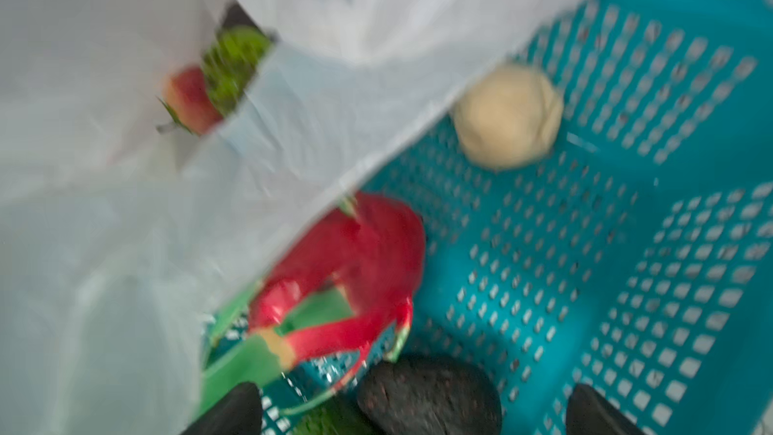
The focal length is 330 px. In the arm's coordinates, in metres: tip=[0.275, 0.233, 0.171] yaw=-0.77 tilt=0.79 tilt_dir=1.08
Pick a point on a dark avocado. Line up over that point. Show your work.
Dark avocado: at (431, 407)
Spot straight below the gripper: (462, 358)
Offset right in the image ~ -0.016 m
Offset up in the image ~ -0.022 m
Image right, in the arm's axes = (cos(yaw), sin(yaw)) = (cos(-0.77), sin(-0.77)) = (0.718, -0.696)
Image up, in the arm's axes = (-sin(yaw), cos(yaw)) = (0.696, 0.718)
Move = offset right * image right + offset up * image up = -0.016 * (0.718, -0.696) + (-0.022) * (0.696, 0.718) = (-0.027, -0.005) m
Goal = tip + move = (0.275, 0.233) + (-0.027, -0.005) = (0.248, 0.228) m
Distance to move = sqrt((-0.027)**2 + (-0.005)**2) = 0.027 m
Lined up to begin with (within 0.02 m)? 0.027 >= 0.02, so no
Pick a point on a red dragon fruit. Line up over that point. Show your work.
Red dragon fruit: at (355, 266)
Spot straight below the gripper: (462, 358)
Offset right in the image ~ -0.048 m
Offset up in the image ~ 0.048 m
Image right, in the arm's axes = (cos(yaw), sin(yaw)) = (cos(-0.77), sin(-0.77)) = (0.718, -0.696)
Image up, in the arm's axes = (-sin(yaw), cos(yaw)) = (0.696, 0.718)
Move = offset right * image right + offset up * image up = -0.048 * (0.718, -0.696) + 0.048 * (0.696, 0.718) = (-0.001, 0.068) m
Goal = tip + move = (0.275, 0.233) + (-0.001, 0.068) = (0.274, 0.301) m
Distance to move = sqrt((-0.001)**2 + 0.068**2) = 0.068 m
Lined up to begin with (within 0.02 m)? 0.068 >= 0.02, so no
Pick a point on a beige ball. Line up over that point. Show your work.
Beige ball: at (507, 116)
Spot straight below the gripper: (462, 358)
Offset right in the image ~ 0.038 m
Offset up in the image ~ 0.133 m
Image right, in the arm's axes = (cos(yaw), sin(yaw)) = (cos(-0.77), sin(-0.77)) = (0.718, -0.696)
Image up, in the arm's axes = (-sin(yaw), cos(yaw)) = (0.696, 0.718)
Move = offset right * image right + offset up * image up = 0.038 * (0.718, -0.696) + 0.133 * (0.696, 0.718) = (0.120, 0.069) m
Goal = tip + move = (0.275, 0.233) + (0.120, 0.069) = (0.395, 0.302) m
Distance to move = sqrt(0.120**2 + 0.069**2) = 0.138 m
Lined up to begin with (within 0.02 m)? 0.138 >= 0.02, so no
